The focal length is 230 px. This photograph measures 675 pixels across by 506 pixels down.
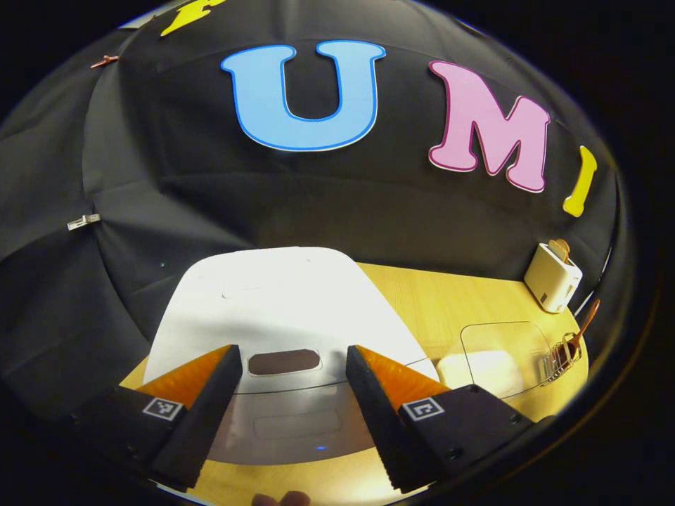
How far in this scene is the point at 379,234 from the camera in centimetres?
56.9

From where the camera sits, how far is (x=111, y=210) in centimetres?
38.5

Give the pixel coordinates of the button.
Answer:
(285, 362)

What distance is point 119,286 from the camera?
0.448m

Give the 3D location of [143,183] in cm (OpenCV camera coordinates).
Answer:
(-54.1, -24.0, 43.9)

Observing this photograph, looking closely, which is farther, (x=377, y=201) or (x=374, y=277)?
(x=374, y=277)

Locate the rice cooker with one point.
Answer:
[273, 303]

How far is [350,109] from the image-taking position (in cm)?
35.3

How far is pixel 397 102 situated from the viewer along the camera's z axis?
0.331 m

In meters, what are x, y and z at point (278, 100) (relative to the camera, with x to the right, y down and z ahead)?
(-0.098, -0.350, 0.342)

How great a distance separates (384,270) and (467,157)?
0.422 meters

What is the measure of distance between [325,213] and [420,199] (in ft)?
0.750

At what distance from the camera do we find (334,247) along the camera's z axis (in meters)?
0.619

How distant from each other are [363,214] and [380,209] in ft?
0.141

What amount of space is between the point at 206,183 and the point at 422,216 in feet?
1.799

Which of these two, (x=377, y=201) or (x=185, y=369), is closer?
(x=185, y=369)

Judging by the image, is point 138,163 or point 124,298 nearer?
point 138,163

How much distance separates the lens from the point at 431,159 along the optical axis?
406 mm

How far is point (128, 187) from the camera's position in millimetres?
406
